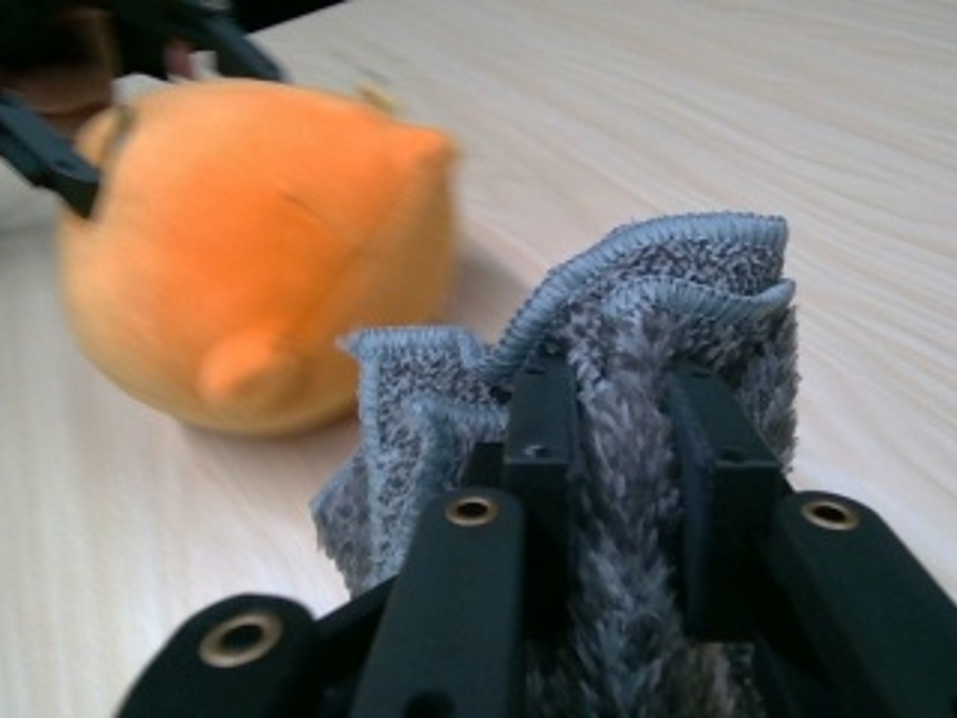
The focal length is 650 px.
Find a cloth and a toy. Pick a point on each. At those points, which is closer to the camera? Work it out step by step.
Cloth: pixel (662, 270), depth ≈ 9.9 cm
Toy: pixel (255, 237), depth ≈ 18.3 cm
Compare the depths: 9.9 < 18.3
Answer: cloth
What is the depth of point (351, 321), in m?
0.20
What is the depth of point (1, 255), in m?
0.34
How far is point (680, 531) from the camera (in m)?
0.08
